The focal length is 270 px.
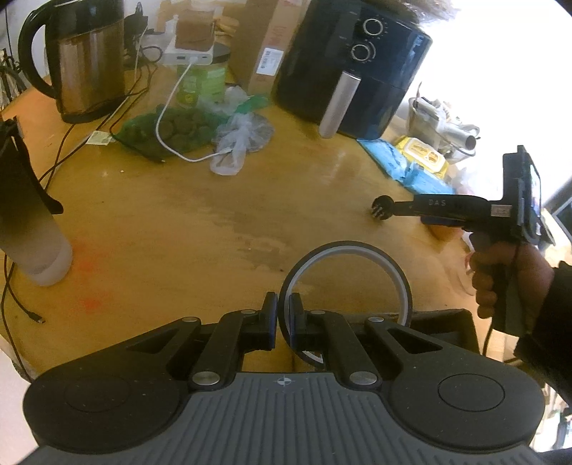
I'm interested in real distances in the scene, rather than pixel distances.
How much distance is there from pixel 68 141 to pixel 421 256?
649 mm

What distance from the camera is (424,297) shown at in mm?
363

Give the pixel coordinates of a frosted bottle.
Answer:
(29, 229)

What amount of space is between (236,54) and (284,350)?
2.066 feet

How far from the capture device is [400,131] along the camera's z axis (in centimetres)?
63.0

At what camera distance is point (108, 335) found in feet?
0.74

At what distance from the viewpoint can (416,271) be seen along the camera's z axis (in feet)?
1.26

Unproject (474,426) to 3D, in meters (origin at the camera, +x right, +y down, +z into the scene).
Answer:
(0.041, 0.040, 0.035)

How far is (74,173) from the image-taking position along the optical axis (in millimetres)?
305

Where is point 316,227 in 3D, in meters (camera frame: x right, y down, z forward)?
(0.047, -0.017, 0.373)

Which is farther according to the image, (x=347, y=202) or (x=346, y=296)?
(x=347, y=202)

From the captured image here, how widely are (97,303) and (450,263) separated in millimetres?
546

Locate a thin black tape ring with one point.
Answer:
[400,275]

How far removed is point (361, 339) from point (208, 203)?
300 millimetres

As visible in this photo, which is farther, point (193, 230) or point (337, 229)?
point (337, 229)

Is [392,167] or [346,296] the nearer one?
[346,296]

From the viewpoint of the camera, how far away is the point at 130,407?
0.04 metres

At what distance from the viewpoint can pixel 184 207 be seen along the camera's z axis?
33.1 cm

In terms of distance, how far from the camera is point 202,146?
0.39 meters
